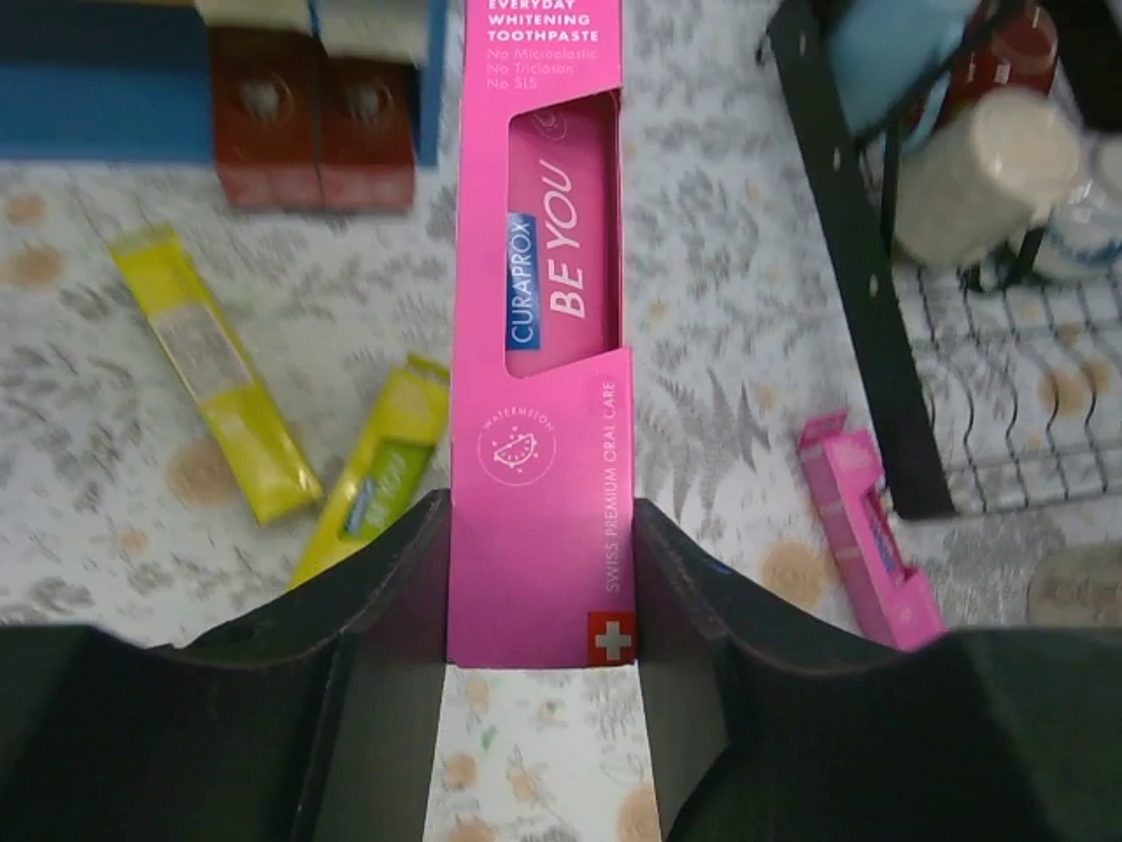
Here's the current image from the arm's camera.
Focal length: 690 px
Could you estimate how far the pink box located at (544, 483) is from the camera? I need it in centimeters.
The distance from the camera to the pink box located at (544, 483) is 13.5 cm.
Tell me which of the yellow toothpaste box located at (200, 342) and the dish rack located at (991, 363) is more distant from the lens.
Between the yellow toothpaste box located at (200, 342) and the dish rack located at (991, 363), the greater distance from the camera belongs to the dish rack.
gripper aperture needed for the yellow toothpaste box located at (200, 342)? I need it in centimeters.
In reality, the yellow toothpaste box located at (200, 342) is 3.5 cm wide.
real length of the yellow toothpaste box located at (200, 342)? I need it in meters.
The real-world length of the yellow toothpaste box located at (200, 342) comes to approximately 0.180 m.
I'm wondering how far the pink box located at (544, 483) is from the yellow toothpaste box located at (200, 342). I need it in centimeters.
A string stretched from the yellow toothpaste box located at (200, 342) to the pink box located at (544, 483) would measure 30.5 cm.
